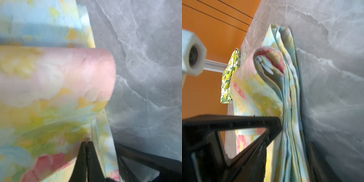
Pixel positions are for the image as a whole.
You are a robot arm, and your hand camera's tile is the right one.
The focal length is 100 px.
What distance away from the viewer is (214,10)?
1.190 ft

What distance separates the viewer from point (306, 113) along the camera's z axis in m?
0.10

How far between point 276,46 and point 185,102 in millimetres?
642

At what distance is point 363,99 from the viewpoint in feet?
0.20

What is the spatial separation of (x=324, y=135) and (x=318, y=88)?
0.129 ft

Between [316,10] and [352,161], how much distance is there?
0.444 ft

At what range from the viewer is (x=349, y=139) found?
6.7cm

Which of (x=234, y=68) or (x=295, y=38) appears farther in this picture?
(x=234, y=68)

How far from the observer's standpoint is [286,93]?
0.12m

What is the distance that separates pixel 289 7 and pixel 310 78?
0.390ft

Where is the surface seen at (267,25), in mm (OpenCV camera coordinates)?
(-11, -135, 224)

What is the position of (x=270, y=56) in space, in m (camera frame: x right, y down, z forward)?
(-0.002, -0.041, 0.129)

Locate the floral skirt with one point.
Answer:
(255,94)

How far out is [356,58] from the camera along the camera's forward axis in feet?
0.22

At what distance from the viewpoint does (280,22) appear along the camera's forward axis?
0.17 metres

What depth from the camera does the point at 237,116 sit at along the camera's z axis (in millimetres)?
103

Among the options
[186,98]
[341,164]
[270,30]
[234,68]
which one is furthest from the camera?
[186,98]
